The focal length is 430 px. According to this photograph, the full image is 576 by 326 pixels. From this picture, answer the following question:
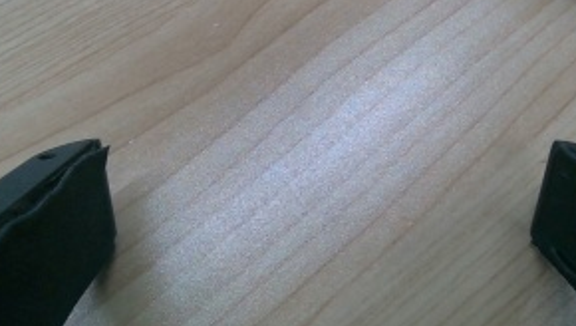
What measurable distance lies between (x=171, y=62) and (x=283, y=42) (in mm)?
30

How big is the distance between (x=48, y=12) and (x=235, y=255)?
87mm

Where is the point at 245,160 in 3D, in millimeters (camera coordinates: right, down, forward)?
(-10, -1, 105)

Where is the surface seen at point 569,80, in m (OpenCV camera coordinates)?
(0.075, -0.022, 0.112)

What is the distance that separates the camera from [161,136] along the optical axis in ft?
0.351

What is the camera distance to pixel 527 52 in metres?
0.115

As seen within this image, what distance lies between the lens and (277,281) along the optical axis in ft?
0.308

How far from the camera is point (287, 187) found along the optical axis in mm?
102

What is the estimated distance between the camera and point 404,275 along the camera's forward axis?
94mm

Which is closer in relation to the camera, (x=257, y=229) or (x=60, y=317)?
(x=60, y=317)

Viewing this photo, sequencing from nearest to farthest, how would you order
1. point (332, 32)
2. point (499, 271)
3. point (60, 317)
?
point (60, 317) → point (499, 271) → point (332, 32)

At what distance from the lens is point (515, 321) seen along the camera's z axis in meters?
0.091

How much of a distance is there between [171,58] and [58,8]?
0.037m

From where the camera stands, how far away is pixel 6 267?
0.191ft

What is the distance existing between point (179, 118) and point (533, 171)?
88 millimetres

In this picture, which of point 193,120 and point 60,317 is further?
point 193,120

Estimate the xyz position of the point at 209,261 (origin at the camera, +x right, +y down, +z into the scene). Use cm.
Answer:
(-1.7, 2.2, 9.6)

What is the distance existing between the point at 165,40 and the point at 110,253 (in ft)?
0.190

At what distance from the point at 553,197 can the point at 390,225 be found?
3.3 cm

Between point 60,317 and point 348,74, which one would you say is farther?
point 348,74

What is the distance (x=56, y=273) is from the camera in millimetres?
69

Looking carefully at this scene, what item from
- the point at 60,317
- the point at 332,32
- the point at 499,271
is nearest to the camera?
the point at 60,317

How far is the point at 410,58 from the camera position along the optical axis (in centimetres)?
11.5
